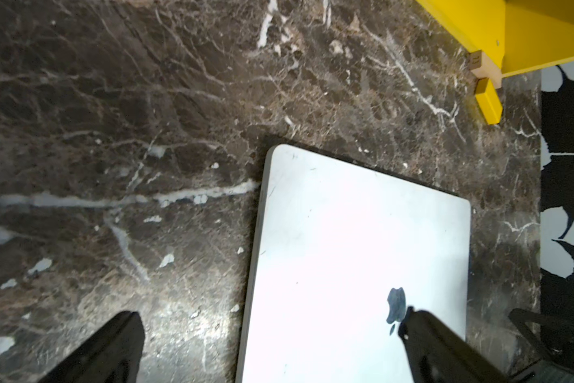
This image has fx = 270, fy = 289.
What's the lateral misalignment of the lid at (345, 251) relative to the jaws? Answer: Right: 5.7 centimeters.
How far away along the pointing direction is the lid at (345, 251) from the gripper fingertips? Answer: Roughly 9.9 centimeters.
